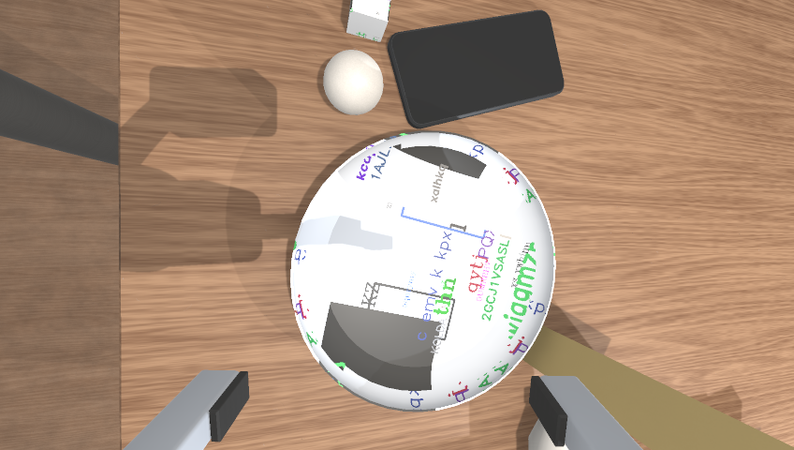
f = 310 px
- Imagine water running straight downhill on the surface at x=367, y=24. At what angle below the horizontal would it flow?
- about 90 deg
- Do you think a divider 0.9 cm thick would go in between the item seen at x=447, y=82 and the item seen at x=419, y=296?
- yes
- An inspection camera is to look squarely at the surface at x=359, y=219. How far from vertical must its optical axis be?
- about 0 deg
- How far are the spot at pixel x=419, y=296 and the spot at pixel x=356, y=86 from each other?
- about 15.6 cm
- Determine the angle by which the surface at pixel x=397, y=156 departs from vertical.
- about 52 deg
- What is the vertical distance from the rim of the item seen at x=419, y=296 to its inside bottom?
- about 2.3 cm
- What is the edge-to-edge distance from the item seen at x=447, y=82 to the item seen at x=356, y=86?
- about 1.9 cm
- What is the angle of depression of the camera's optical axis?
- about 75 deg
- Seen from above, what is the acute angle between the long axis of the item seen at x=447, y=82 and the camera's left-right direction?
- about 17 deg
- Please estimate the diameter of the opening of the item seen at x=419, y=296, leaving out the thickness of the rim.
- about 19.8 cm
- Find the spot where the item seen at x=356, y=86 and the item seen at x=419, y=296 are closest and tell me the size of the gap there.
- about 2.2 cm
